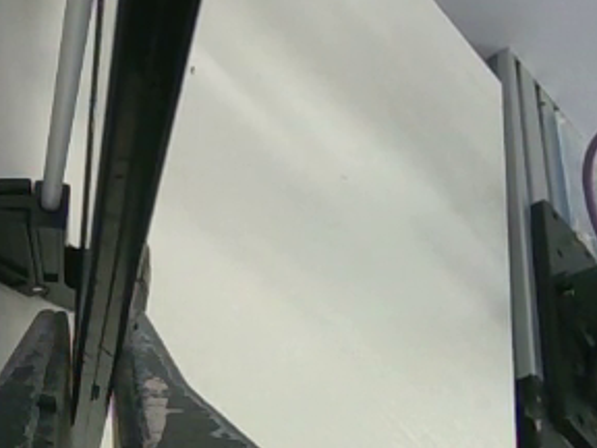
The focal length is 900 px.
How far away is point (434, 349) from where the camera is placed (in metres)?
0.450

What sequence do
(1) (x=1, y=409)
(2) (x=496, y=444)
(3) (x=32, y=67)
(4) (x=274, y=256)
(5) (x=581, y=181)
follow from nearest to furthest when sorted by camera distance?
(1) (x=1, y=409) < (3) (x=32, y=67) < (4) (x=274, y=256) < (2) (x=496, y=444) < (5) (x=581, y=181)

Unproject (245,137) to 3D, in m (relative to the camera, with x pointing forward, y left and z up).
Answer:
(0.398, 0.025, 0.038)

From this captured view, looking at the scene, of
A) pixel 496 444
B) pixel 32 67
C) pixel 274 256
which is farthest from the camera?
pixel 496 444

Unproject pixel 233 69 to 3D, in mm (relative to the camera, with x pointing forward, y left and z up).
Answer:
(418, 31, 72)

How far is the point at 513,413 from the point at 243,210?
0.201 metres

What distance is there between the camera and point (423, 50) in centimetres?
64.3

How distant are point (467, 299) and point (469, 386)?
6.0cm

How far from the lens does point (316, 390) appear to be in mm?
354

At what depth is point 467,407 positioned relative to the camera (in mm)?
447

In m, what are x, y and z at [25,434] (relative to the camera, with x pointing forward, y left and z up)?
(0.088, 0.028, -0.022)

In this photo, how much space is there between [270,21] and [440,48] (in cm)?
23.5

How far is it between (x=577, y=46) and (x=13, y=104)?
2.074 feet

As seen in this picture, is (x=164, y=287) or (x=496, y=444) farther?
(x=496, y=444)

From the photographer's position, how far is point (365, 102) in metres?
0.523

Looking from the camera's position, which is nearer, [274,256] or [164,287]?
[164,287]

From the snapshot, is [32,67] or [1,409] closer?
[1,409]

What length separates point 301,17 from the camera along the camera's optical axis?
0.506 m

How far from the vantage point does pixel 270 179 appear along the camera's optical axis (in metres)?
0.398

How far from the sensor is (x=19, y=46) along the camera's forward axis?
0.301 m

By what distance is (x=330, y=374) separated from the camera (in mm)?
366

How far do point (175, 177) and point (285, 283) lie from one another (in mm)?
65

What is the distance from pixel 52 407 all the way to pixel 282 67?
373 millimetres
